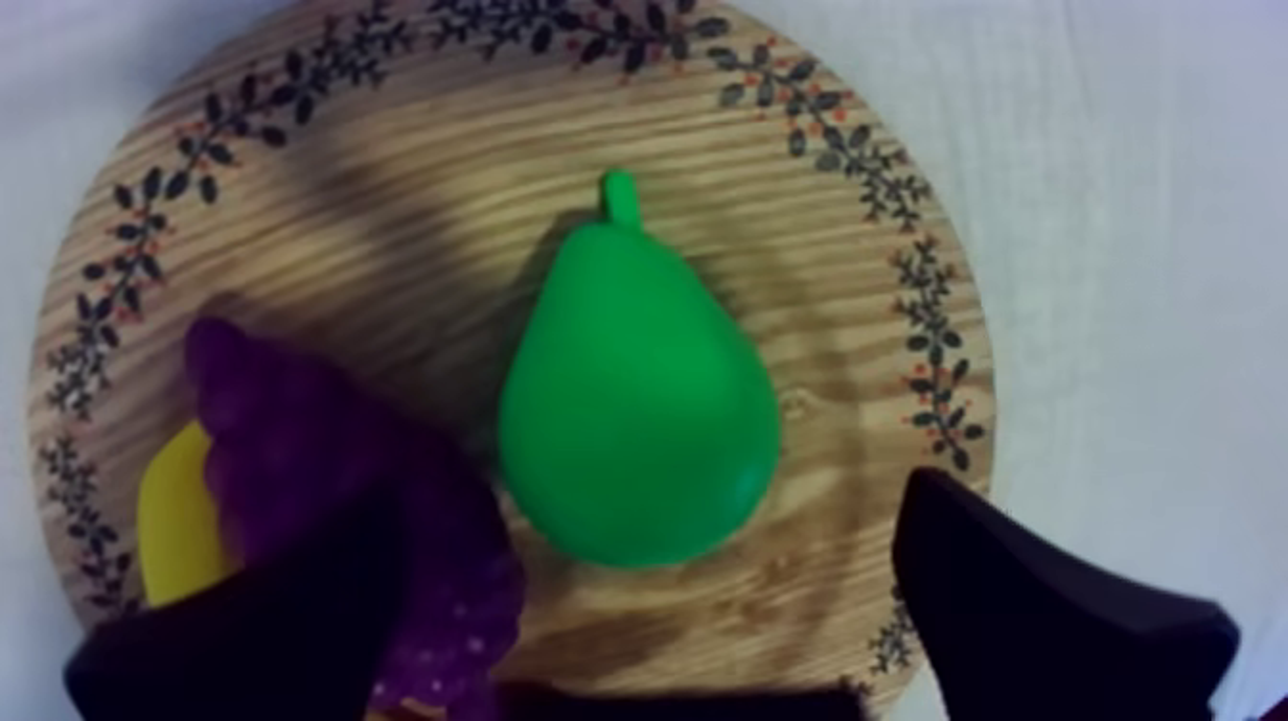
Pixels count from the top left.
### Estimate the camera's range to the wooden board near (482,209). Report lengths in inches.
Around 7.8 inches

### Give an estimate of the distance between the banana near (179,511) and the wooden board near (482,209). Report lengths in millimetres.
Around 121 millimetres

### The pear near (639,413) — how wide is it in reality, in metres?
Around 0.067 metres

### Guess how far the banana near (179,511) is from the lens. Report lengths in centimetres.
Around 17.4 centimetres

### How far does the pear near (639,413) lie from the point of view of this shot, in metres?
Around 0.165 metres

